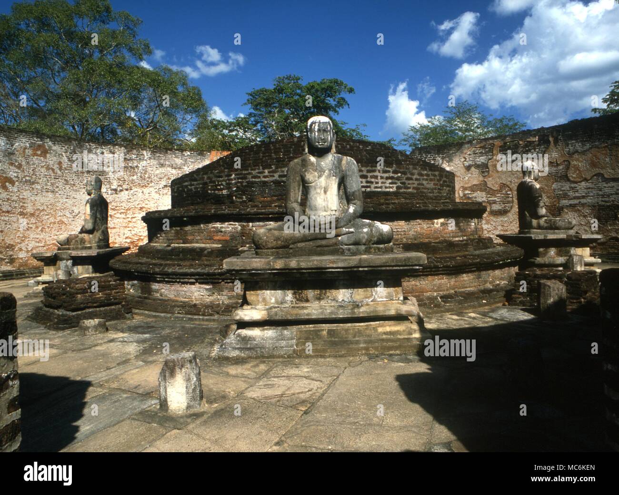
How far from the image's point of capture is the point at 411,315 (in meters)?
4.16

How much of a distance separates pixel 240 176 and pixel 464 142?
37.4ft

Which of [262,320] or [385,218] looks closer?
[262,320]

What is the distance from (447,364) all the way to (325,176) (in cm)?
244

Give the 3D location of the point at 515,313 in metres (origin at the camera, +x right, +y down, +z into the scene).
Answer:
(3.19, 1.02, 5.98)

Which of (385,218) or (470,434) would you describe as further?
(385,218)

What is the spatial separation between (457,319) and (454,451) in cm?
365

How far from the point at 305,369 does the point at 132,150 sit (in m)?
15.2

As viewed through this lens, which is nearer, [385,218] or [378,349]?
[378,349]

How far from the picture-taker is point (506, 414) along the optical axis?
2732mm

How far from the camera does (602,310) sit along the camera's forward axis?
6.30 feet

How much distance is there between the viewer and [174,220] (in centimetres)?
755

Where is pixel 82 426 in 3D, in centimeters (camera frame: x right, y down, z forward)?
(-163, 129, 277)

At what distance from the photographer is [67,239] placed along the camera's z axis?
7.94 metres

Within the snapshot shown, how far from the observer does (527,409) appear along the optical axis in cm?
279

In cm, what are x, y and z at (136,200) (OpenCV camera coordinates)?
(-717, -196, 1608)

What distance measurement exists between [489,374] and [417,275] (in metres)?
2.94

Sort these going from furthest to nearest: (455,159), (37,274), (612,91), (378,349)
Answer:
(612,91)
(455,159)
(37,274)
(378,349)

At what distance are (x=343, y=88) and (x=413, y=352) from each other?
76.1 ft

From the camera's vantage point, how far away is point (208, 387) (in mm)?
3381

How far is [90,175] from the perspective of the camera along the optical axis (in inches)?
594
